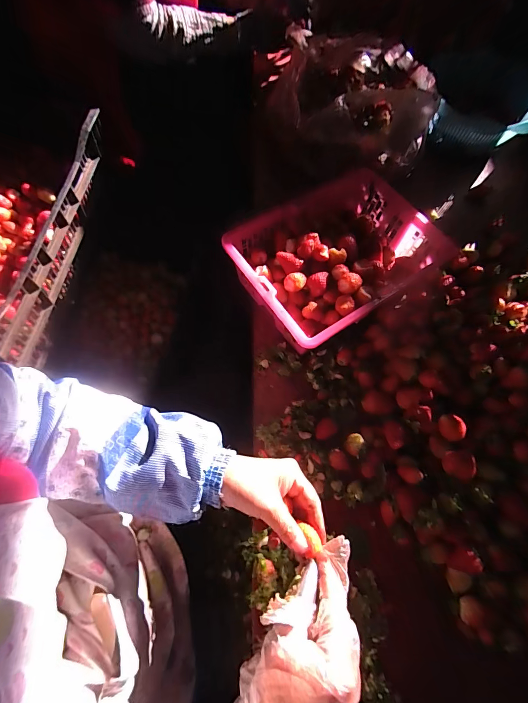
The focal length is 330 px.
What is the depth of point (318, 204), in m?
0.455
